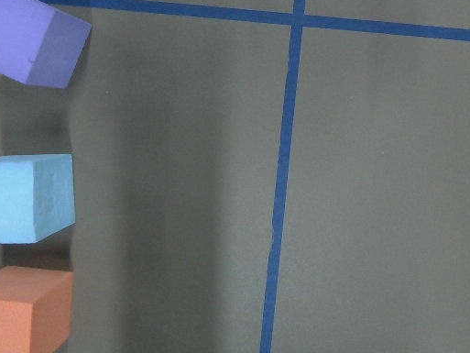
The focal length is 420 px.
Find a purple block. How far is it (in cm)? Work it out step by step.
Pixel: (36, 39)
Edges: (8, 76), (41, 2)
Size in pixels = √((41 − 8)² + (76 − 2)²) = 81 px
Actual size ≈ 6.0 cm
Depth = focal length × actual size / size in pixels = 420 × 6.0 / 81 = 31.1 cm
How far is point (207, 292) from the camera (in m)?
0.382
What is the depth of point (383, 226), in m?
0.379
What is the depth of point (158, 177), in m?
0.376
